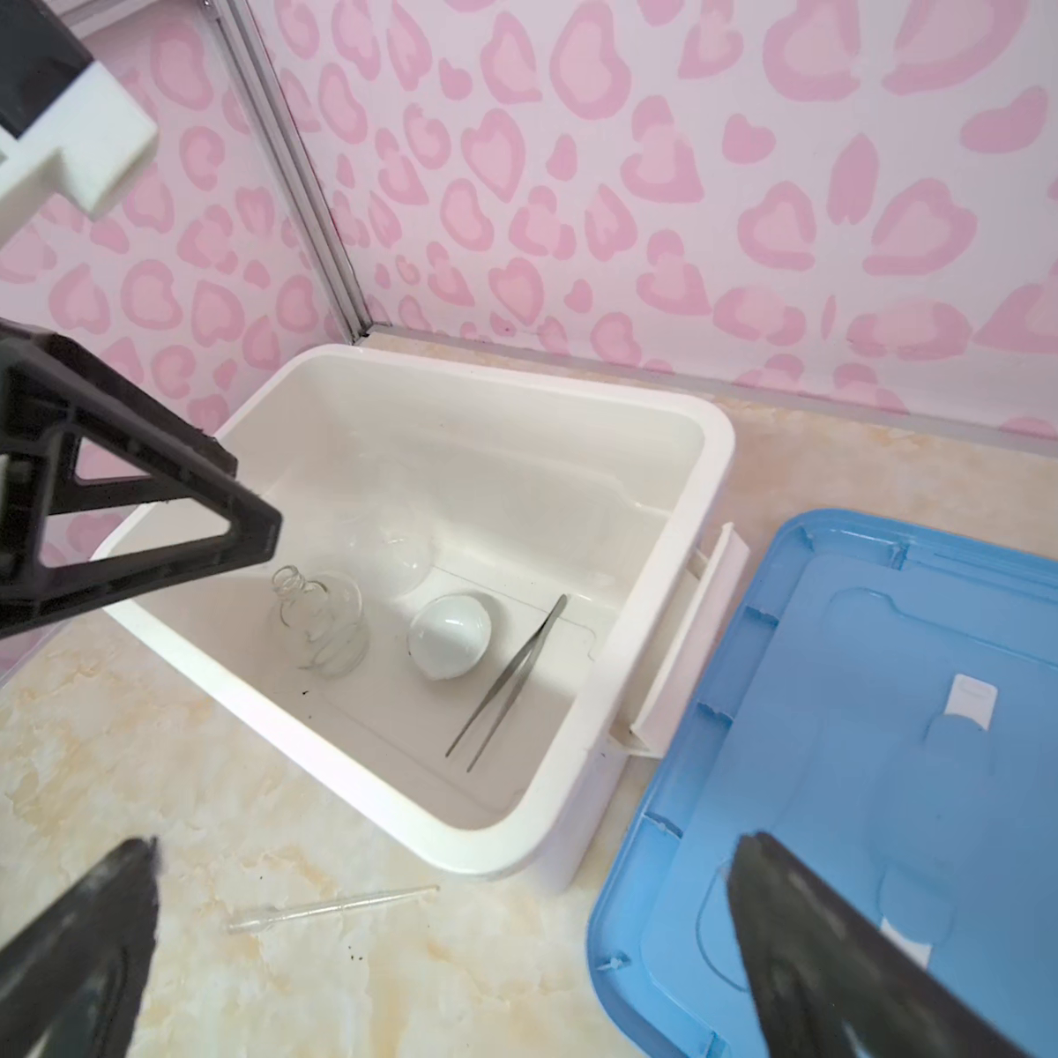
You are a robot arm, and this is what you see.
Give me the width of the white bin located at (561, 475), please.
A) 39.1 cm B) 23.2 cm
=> B) 23.2 cm
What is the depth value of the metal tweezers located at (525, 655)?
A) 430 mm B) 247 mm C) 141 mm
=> A) 430 mm
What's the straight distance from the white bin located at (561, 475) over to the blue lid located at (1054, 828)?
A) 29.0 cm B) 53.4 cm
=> A) 29.0 cm
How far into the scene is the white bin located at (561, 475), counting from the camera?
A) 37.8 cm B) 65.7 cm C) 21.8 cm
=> A) 37.8 cm
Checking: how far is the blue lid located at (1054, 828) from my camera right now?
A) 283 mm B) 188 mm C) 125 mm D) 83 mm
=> A) 283 mm
